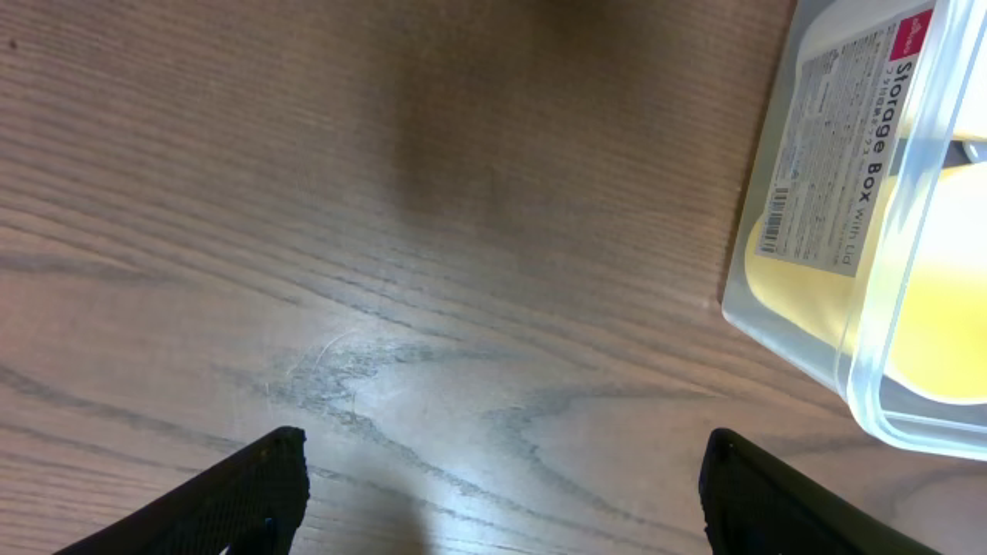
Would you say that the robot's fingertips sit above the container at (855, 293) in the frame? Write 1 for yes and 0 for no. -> 0.
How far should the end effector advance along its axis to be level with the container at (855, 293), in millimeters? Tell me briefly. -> The container at (855, 293) lies ahead of the gripper tips, along the gripper axis, by 49mm.
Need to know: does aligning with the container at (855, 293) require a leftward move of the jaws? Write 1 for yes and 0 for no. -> 0
